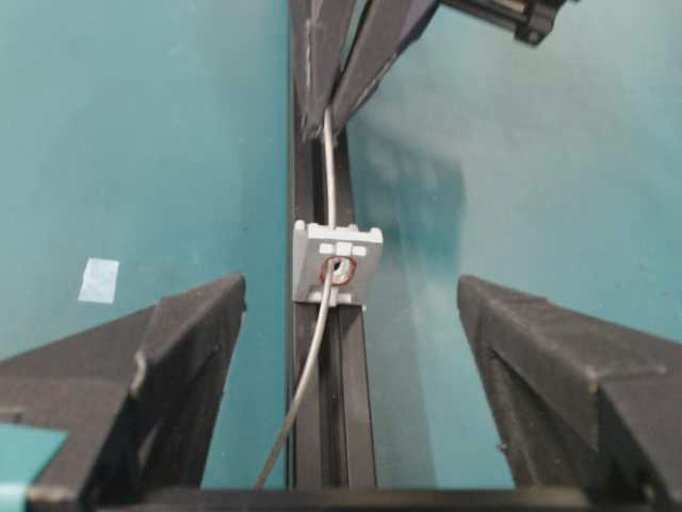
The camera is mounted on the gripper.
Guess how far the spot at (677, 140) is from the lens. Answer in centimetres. About 35 centimetres.
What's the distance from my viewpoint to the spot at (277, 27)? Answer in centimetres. About 35 centimetres.
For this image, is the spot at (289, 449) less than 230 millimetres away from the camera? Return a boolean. True
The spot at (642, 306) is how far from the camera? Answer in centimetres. About 27 centimetres.
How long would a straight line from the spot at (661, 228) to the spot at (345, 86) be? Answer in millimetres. About 173 millimetres.
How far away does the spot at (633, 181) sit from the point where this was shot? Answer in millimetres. About 319 millimetres.
